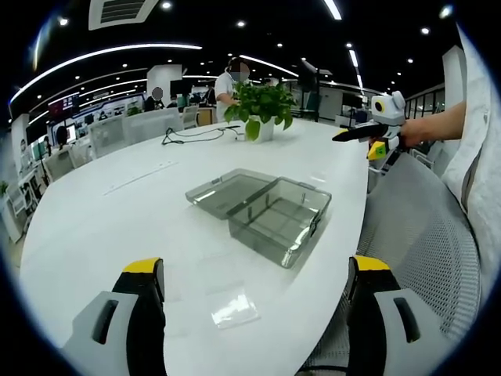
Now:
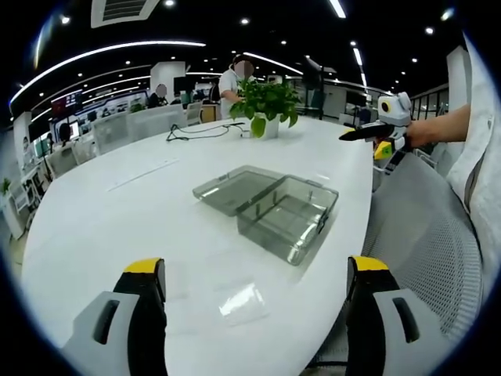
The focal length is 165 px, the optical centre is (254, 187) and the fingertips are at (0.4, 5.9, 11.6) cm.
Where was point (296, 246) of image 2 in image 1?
[289, 250]
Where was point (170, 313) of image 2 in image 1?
[169, 313]
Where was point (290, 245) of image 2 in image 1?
[282, 249]
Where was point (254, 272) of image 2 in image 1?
[246, 275]
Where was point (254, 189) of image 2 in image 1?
[247, 192]
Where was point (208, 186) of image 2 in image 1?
[201, 189]
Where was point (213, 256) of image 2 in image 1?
[205, 259]
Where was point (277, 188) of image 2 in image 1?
[270, 190]
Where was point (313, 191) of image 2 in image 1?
[306, 193]
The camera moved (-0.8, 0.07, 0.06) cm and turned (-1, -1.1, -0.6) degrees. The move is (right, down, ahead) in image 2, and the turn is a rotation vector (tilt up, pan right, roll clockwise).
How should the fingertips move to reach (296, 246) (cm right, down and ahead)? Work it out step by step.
Same point in image 1: (289, 250)
Lens distortion: small
Without the rotation = (289, 250) rotated by (1, 1.1, 0.6) degrees = (291, 247)
Parallax in x = 291 − 296 = -5 px, too small to triangulate
Depth by eye ≈ 18.1 cm
Right of the camera ≈ 4.9 cm
Down from the camera ≈ 7.0 cm
From the fingertips = (right, down, depth) − fingertips = (4.9, 7.0, 18.1) − (0.4, 5.9, 11.6) = (4.5, 1.1, 6.5) cm
Between the fingers? no
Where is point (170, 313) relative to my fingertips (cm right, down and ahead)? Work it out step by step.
Same point in image 1: (169, 313)
Lens distortion: too large to triangulate
Depth by eye ≈ 13.0 cm
Right of the camera ≈ -9.7 cm
Down from the camera ≈ 14.6 cm
From the fingertips = (right, down, depth) − fingertips = (-9.7, 14.6, 13.0) − (0.4, 5.9, 11.6) = (-10.1, 8.7, 1.4) cm
Between the fingers? no
